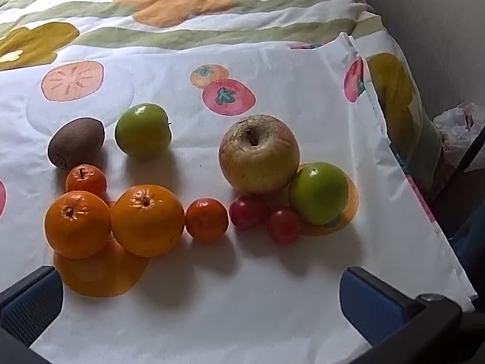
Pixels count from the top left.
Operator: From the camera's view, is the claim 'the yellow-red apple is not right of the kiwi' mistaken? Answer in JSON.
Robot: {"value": "yes"}
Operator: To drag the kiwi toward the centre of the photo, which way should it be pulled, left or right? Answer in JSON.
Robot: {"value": "right"}
